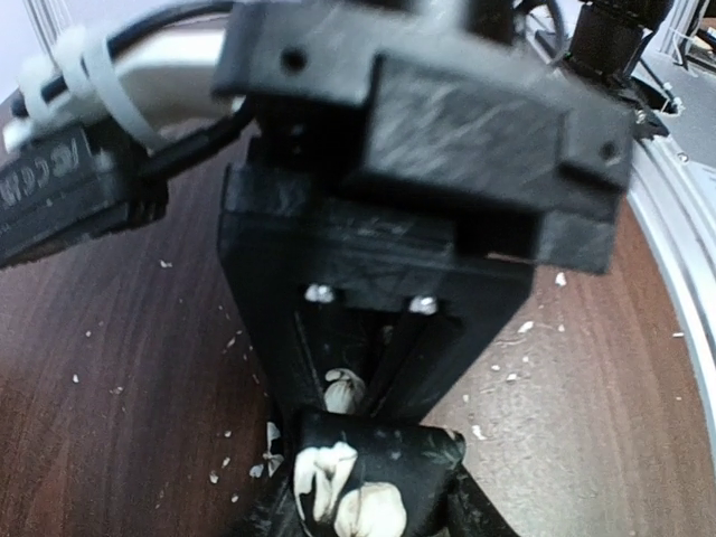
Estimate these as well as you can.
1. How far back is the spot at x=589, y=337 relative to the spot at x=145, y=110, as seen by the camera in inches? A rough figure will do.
3 inches
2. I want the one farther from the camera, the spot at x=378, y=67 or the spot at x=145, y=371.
The spot at x=145, y=371
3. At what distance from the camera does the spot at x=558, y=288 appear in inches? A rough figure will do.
6 inches
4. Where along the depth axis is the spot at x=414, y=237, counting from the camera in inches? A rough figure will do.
3 inches
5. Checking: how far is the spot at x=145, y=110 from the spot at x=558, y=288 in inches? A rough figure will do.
6 inches
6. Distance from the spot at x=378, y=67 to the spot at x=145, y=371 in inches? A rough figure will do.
6 inches
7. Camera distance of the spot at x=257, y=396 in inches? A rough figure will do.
5 inches
